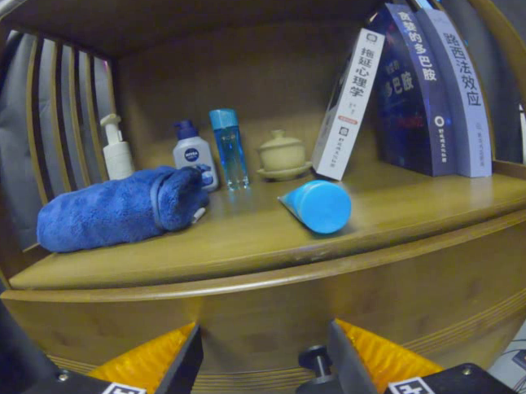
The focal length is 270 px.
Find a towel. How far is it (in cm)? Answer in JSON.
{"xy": [118, 207], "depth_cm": 19.7}
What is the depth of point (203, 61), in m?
0.40
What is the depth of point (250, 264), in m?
0.15
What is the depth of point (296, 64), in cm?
41.3
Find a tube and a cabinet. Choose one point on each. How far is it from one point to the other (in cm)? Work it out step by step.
Tube: at (317, 206), depth ~ 15.1 cm
Cabinet: at (260, 304), depth ~ 13.6 cm
Offset across the image ~ 6.9 cm
Depth offset = 15.1 - 13.6 = 1.5 cm
Total distance = sqrt(offset across the image**2 + depth offset**2) = sqrt(6.9**2 + 1.5**2) = 7.1 cm
